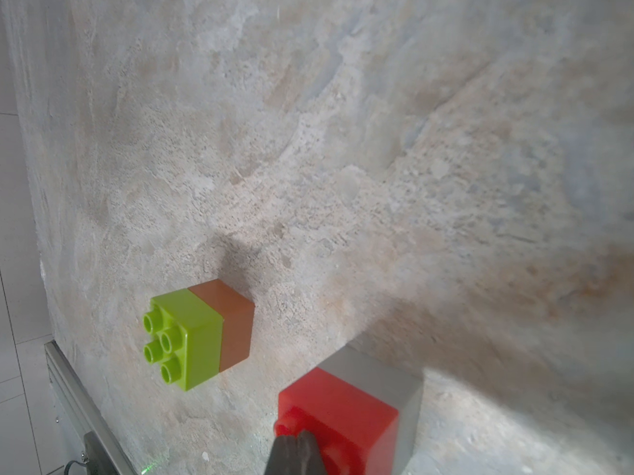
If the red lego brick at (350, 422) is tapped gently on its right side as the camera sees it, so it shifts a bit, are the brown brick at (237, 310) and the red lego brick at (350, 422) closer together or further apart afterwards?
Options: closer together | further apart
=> closer together
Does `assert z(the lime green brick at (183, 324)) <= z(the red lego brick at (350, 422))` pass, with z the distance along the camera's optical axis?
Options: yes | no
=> no
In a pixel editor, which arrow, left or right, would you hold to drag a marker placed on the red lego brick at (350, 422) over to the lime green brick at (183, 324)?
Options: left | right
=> left
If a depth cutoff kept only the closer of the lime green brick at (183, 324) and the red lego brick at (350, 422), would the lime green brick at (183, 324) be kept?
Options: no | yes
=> no
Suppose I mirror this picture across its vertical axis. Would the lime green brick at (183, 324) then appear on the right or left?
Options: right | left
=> right
